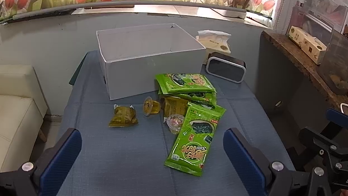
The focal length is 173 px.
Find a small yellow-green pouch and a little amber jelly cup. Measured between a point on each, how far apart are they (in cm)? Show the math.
Small yellow-green pouch: pixel (122, 117), depth ≈ 37.3 cm
Little amber jelly cup: pixel (151, 106), depth ≈ 39.5 cm
Difference in the image plane ≈ 6.7 cm
Depth difference = 39.5 - 37.3 = 2.2 cm
Total distance = sqrt(difference in the image plane^2 + depth difference^2) = sqrt(6.7^2 + 2.2^2) = 7.1 cm
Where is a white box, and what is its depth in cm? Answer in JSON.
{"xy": [148, 59], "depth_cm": 42.1}
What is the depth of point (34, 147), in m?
0.817
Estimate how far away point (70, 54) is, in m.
0.750
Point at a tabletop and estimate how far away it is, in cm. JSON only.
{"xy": [112, 177], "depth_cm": 27.9}
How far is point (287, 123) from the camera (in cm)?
115.5
